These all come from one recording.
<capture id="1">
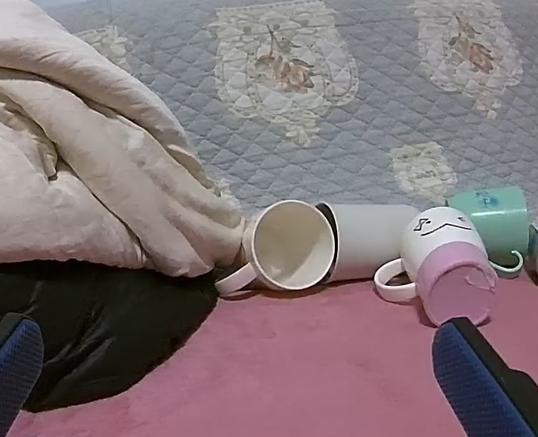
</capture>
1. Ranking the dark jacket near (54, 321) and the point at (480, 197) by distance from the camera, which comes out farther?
the point at (480, 197)
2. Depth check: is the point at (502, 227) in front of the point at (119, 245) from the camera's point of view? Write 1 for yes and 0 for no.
0
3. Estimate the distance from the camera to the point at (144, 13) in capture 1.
about 55.7 cm
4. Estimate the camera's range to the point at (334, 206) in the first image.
about 44.0 cm
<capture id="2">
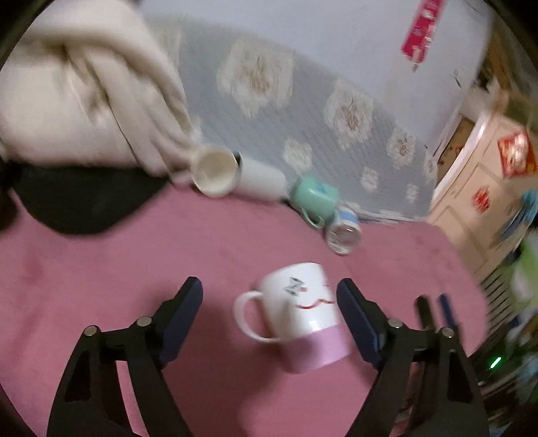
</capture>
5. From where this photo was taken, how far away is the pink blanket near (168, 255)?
about 22.8 cm
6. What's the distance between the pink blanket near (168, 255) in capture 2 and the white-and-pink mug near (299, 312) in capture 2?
about 16.5 cm
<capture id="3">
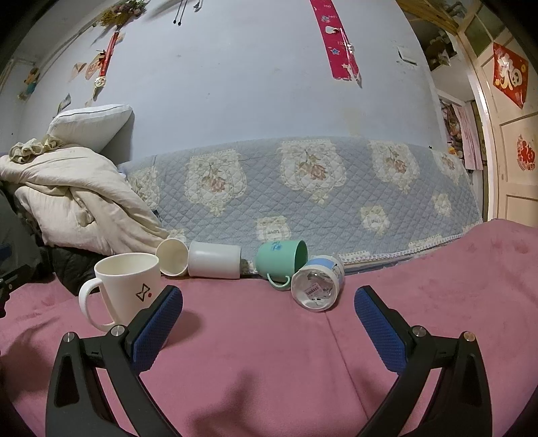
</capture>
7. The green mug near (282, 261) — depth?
about 38.5 cm
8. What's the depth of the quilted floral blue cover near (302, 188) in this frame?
about 56.2 cm
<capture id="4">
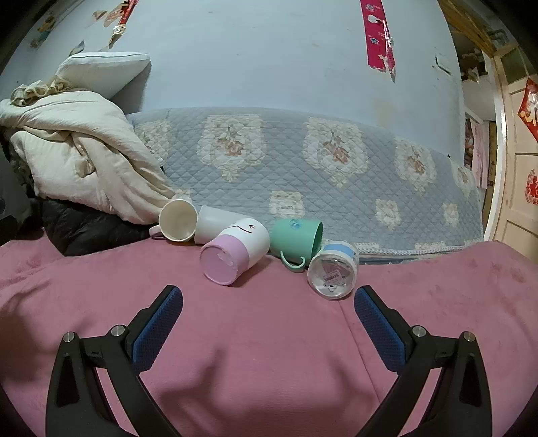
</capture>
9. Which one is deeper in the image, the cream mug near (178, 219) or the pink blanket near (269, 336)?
the cream mug
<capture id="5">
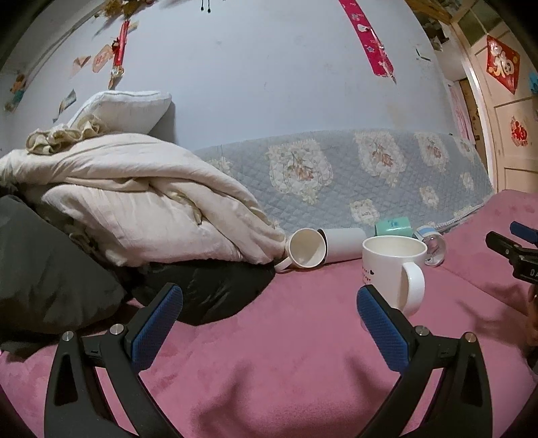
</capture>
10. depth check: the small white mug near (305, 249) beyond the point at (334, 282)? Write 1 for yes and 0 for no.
1
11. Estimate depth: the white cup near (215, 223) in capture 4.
about 37.6 cm
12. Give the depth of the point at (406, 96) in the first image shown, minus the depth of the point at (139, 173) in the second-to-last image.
24.2 cm
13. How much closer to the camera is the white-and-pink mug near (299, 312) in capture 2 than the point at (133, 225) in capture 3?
21.0 cm
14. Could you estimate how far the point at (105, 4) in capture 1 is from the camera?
about 55.4 cm
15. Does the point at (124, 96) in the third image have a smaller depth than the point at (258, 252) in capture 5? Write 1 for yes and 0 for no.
0
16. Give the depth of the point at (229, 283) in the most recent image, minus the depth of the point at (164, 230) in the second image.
5.4 cm
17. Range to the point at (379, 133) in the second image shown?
about 56.5 cm
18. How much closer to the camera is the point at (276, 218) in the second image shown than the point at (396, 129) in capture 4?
17.1 cm
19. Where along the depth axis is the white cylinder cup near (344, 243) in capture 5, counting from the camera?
about 42.3 cm
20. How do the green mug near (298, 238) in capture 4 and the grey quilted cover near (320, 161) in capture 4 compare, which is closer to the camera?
the green mug
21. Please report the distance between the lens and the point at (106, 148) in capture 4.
about 28.8 cm
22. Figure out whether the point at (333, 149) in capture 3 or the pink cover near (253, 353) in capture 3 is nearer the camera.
the pink cover near (253, 353) in capture 3
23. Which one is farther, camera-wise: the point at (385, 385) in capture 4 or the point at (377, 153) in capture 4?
the point at (377, 153) in capture 4
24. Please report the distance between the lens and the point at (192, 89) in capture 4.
about 56.4 cm
